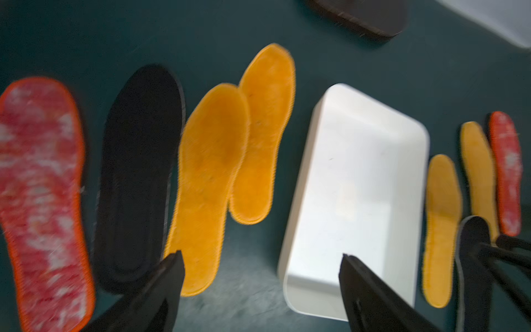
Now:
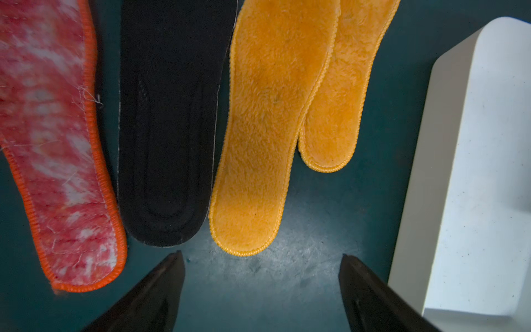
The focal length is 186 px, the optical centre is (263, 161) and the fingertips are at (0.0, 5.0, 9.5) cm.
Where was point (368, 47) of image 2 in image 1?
[273, 139]
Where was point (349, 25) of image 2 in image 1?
[259, 127]
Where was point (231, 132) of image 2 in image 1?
[179, 203]
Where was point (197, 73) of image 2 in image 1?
[155, 166]
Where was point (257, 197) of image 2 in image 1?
[199, 248]
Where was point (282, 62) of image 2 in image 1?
[214, 154]
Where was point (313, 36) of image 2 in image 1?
[233, 137]
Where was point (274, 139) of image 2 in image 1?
[210, 205]
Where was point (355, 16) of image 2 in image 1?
[262, 121]
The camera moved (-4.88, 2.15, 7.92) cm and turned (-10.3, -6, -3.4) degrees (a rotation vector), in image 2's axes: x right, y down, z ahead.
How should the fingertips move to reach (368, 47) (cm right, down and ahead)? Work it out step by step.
Match in image 1: (273, 139)
Lens distortion: small
Corrected for the turn = (273, 139) rotated by (10.3, 6, 3.4) degrees = (296, 105)
Shift in x = 296 - 368 = -72 px
Pixels from centre = 296 - 263 = 33 px
Depth = (focal length × move right - pixels from centre × move ahead) / shift = (186 × (-4.88) - 33 × 7.92) / (-72) = (-907.68 - 261.36) / (-72) = -1169.04 / (-72) = 16.2 cm
Right of the camera ≈ 9.2 cm
Down from the camera ≈ -9.3 cm
From the fingertips = (right, down, depth) - fingertips = (9.2, -9.3, 16.2) - (0.0, 5.0, 9.5) = (9.2, -14.3, 6.7) cm
Between the fingers? no
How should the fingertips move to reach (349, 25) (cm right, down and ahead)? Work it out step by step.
Match in image 1: (259, 127)
Lens distortion: small
Corrected for the turn = (259, 127) rotated by (10.3, 6, 3.4) degrees = (282, 91)
Shift in x = 282 - 349 = -67 px
Pixels from centre = 282 - 263 = 19 px
Depth = (focal length × move right - pixels from centre × move ahead) / shift = (186 × (-4.88) - 19 × 7.92) / (-67) = (-907.68 - 150.48) / (-67) = -1058.16 / (-67) = 15.8 cm
Right of the camera ≈ 7.4 cm
Down from the camera ≈ -10.9 cm
From the fingertips = (right, down, depth) - fingertips = (7.4, -10.9, 15.8) - (0.0, 5.0, 9.5) = (7.4, -15.9, 6.3) cm
Between the fingers? no
